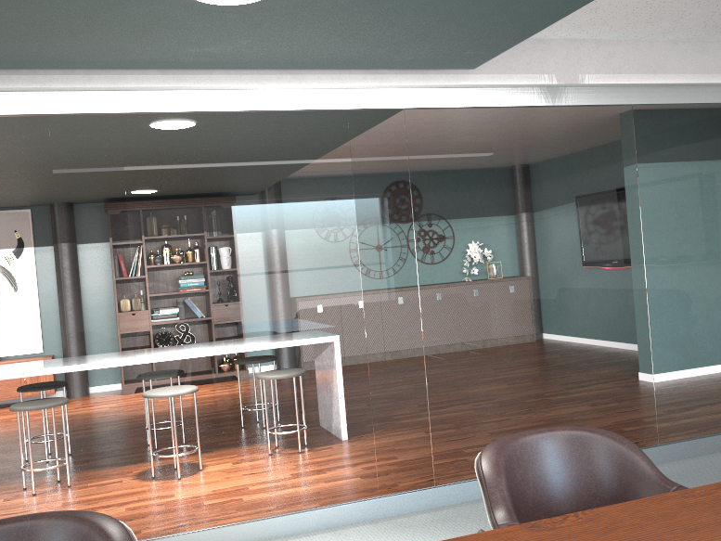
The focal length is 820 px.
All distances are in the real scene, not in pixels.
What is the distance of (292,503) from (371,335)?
822mm

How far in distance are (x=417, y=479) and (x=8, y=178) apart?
4.31 meters

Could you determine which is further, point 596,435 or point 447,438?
point 447,438

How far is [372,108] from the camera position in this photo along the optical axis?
379 centimetres

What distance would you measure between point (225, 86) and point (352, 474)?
71.1 inches

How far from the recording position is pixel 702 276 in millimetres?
4337

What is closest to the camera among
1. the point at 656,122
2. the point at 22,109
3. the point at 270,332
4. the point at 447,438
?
the point at 22,109

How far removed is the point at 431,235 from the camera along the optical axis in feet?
12.7

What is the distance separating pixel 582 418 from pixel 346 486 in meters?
1.26

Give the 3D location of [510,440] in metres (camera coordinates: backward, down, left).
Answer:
(-1.83, 0.38, -0.34)

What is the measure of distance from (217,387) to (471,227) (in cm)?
140

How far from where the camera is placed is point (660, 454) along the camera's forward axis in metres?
4.22

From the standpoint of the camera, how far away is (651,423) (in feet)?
13.9

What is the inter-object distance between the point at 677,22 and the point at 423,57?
4.31 ft

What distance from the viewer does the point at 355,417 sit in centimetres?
376

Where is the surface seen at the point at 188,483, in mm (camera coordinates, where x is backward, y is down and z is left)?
(-3545, 903, 728)

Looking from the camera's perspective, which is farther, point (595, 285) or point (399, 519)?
point (595, 285)

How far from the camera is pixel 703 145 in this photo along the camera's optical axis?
4.35 meters

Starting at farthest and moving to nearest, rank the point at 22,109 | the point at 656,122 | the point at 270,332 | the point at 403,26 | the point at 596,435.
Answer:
the point at 656,122 > the point at 270,332 > the point at 22,109 > the point at 403,26 > the point at 596,435

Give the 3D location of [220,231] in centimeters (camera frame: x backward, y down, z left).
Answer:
(-360, -17, 60)

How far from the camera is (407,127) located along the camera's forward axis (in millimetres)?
3856

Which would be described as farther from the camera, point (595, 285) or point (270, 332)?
point (595, 285)

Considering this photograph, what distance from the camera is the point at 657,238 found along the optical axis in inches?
168
